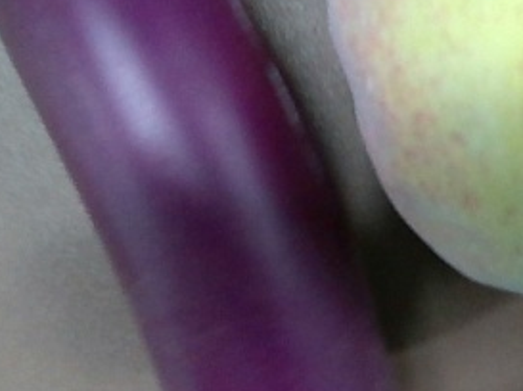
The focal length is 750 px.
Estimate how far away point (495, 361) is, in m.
0.154
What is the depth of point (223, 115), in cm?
11.4
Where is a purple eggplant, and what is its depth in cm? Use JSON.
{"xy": [148, 71], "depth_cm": 11.2}
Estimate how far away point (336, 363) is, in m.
0.122
